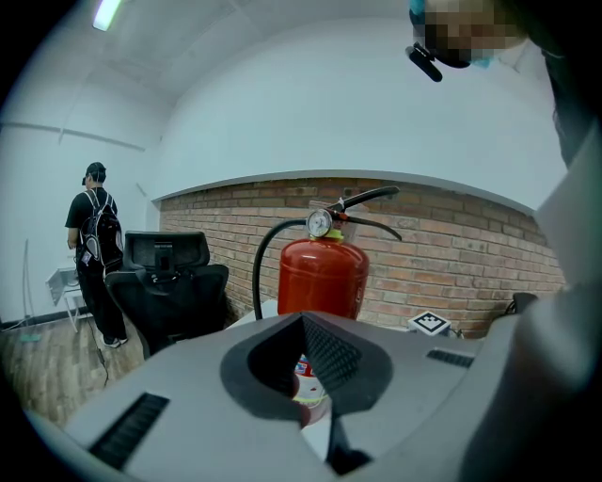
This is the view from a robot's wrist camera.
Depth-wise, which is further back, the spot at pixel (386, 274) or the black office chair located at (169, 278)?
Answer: The spot at pixel (386, 274).
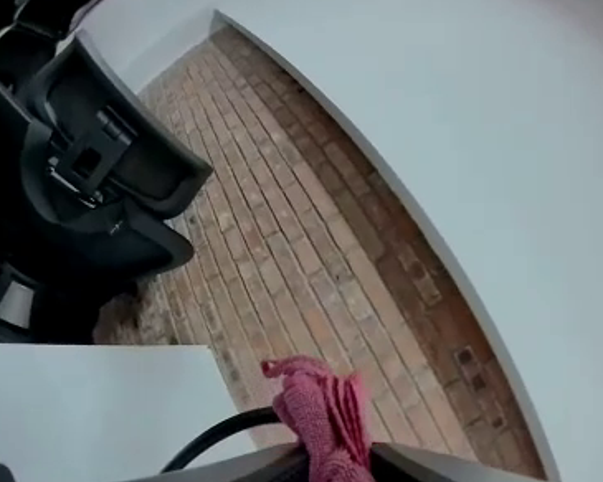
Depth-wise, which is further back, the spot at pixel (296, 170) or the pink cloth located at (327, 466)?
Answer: The spot at pixel (296, 170).
